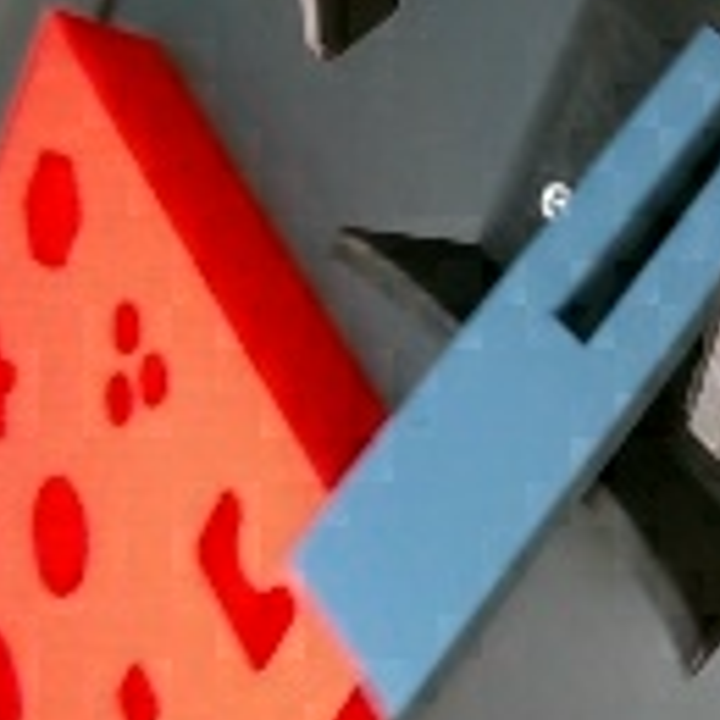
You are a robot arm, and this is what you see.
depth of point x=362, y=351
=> Point x=362, y=351 sits about 32.2 centimeters away.
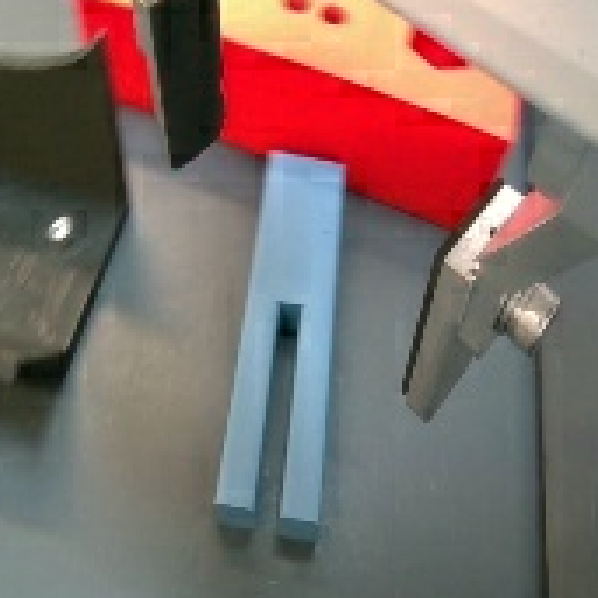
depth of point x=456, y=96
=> Point x=456, y=96 sits about 27.0 centimeters away.
